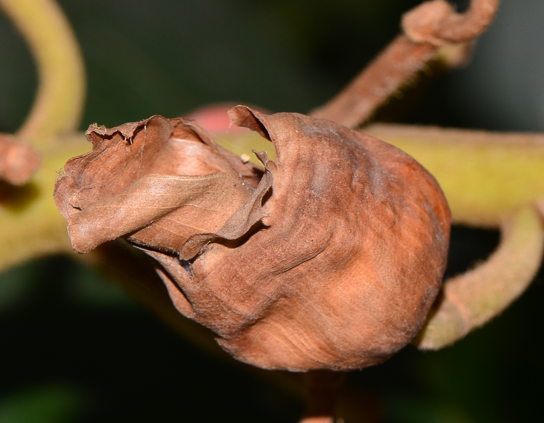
1. Guess the length of the reddish brown husk at pixel (272,233).
approximately 3.1 cm
2. Depth to the reddish brown husk at pixel (272,233), please.
approximately 7.2 cm
3. Exceeds 4.5 cm in width: the reddish brown husk at pixel (272,233)? (yes/no)
no
